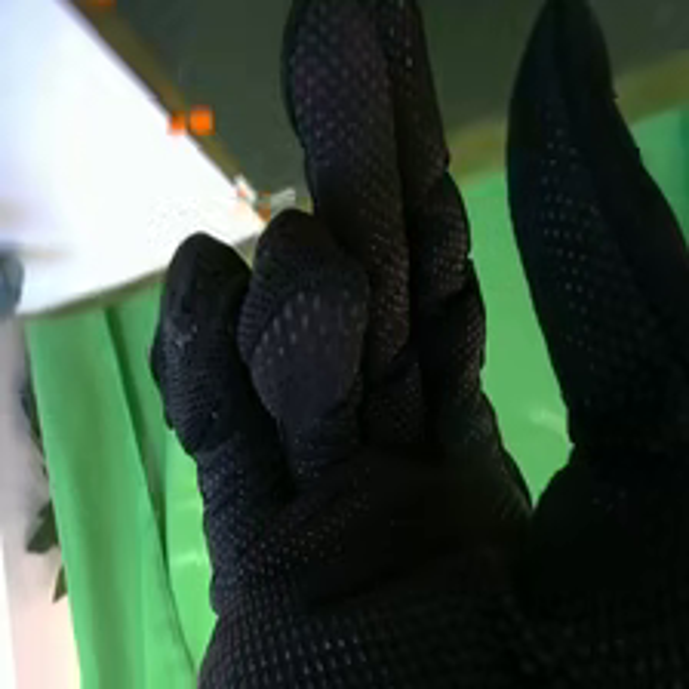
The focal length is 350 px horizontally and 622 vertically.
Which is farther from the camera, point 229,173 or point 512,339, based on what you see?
point 512,339

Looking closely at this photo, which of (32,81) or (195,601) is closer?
(32,81)

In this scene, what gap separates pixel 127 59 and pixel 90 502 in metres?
0.94

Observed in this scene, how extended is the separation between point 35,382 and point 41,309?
23.91 inches

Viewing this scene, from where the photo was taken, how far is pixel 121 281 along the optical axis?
400 millimetres

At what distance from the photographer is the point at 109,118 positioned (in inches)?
7.57

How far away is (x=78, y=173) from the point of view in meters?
0.22

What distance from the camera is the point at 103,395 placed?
33.94 inches

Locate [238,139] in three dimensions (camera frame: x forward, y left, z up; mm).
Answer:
(242, 76, 79)

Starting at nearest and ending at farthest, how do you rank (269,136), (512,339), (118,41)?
(118,41) → (269,136) → (512,339)

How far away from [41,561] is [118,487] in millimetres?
2540

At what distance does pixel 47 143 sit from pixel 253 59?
0.12 metres

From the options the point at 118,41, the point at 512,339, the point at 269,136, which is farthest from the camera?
the point at 512,339

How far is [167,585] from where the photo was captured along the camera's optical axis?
871mm

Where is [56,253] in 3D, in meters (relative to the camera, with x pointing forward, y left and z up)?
(0.301, 0.255, 0.043)

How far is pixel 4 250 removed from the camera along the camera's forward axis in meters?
0.27

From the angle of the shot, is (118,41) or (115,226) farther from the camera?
(115,226)

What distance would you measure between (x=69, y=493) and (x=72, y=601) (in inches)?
6.09

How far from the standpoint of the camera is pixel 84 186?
0.24 meters

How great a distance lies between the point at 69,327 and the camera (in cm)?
83.7

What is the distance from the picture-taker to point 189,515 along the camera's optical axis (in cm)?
87.2

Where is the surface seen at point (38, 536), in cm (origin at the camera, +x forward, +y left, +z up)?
(256.9, 230.7, -81.9)

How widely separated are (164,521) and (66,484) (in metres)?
0.24
